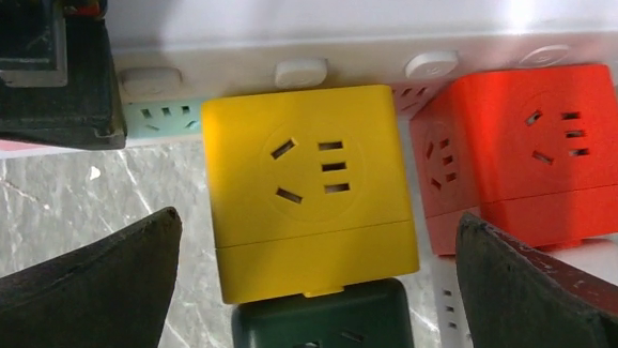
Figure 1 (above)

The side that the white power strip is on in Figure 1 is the right.
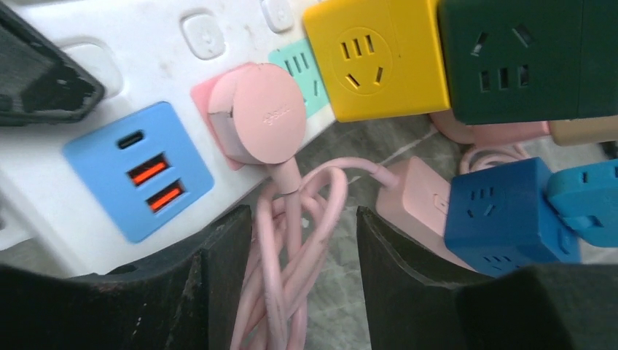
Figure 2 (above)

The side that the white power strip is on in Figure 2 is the left.
